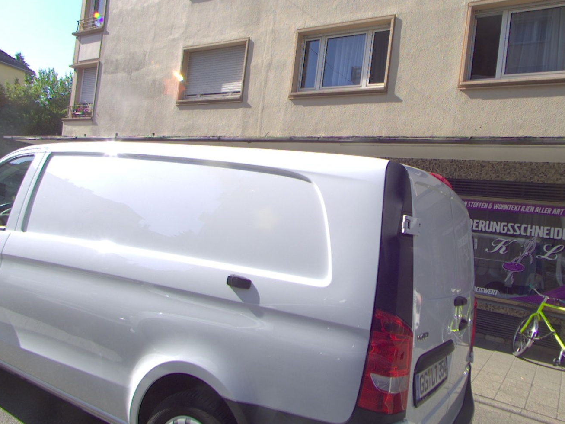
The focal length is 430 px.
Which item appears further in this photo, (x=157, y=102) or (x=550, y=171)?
(x=157, y=102)

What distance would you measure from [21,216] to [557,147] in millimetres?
6188

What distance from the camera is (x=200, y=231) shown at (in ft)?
7.26

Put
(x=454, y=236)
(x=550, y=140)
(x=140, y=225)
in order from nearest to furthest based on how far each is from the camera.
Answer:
1. (x=454, y=236)
2. (x=140, y=225)
3. (x=550, y=140)

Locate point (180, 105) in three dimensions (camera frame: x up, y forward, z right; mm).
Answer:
(2701, 11618, -2670)

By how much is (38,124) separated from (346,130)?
34440 millimetres

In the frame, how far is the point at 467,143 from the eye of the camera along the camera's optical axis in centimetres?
609

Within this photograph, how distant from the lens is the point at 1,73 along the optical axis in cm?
4162

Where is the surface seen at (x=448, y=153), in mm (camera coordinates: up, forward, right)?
(951, 7002, 2796)

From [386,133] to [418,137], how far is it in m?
0.65

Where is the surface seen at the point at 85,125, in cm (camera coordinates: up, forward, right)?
(261, 1408, -616)

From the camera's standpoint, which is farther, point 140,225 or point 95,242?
point 95,242

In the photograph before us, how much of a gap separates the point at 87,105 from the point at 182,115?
14.3 ft

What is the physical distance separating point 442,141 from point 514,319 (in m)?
3.01

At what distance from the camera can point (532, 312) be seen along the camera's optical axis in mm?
6289

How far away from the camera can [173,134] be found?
11.7 metres

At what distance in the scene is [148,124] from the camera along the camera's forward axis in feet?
40.5

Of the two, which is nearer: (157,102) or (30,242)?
(30,242)

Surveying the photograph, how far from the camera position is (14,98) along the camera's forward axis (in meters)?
35.4

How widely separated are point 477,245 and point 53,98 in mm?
51308

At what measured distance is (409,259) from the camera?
1545 mm

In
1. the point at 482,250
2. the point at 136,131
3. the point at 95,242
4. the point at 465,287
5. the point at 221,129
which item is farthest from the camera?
the point at 136,131

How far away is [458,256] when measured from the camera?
78.8 inches
